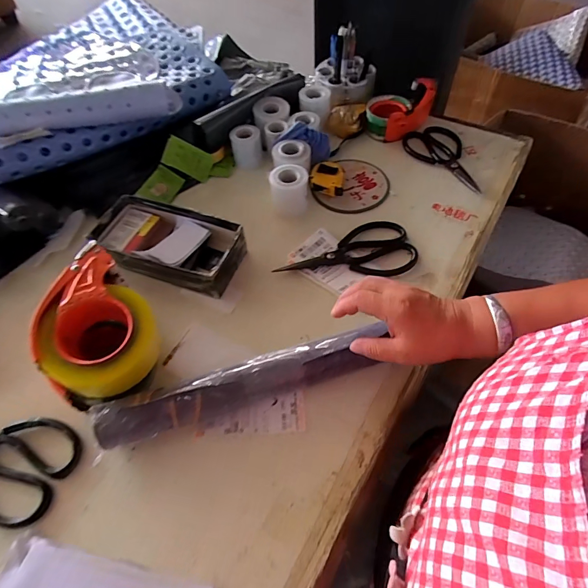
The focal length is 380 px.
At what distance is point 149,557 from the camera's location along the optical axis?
0.375 metres

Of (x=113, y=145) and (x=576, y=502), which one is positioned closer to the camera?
(x=576, y=502)

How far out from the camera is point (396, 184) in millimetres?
655

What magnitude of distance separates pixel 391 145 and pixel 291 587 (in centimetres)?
68.8

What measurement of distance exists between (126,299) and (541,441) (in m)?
0.412

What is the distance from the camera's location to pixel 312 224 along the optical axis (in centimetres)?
61.8

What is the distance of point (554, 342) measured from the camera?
0.258 metres

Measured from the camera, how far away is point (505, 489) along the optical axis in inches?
8.24

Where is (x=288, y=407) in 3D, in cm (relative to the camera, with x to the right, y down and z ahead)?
(-0.6, 13.7, 45.7)

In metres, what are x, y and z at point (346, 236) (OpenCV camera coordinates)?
(0.080, -0.088, 0.583)

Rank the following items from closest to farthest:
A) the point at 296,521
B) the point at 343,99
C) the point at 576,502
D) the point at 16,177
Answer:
the point at 576,502 < the point at 296,521 < the point at 16,177 < the point at 343,99

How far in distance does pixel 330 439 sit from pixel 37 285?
1.568ft

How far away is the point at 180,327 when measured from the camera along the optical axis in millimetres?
519

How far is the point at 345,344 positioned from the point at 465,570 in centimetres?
25.9

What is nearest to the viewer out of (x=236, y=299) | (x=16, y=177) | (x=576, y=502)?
(x=576, y=502)

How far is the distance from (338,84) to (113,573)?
0.811m

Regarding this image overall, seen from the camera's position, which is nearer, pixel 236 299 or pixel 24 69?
pixel 236 299

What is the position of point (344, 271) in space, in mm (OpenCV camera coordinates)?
(75, -33, 559)

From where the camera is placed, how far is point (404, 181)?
65.6cm

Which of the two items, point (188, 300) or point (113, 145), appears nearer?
point (188, 300)

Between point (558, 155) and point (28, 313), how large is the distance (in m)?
1.471

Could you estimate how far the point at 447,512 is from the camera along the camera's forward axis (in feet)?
0.769

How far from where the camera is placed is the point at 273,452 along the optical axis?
0.429 meters
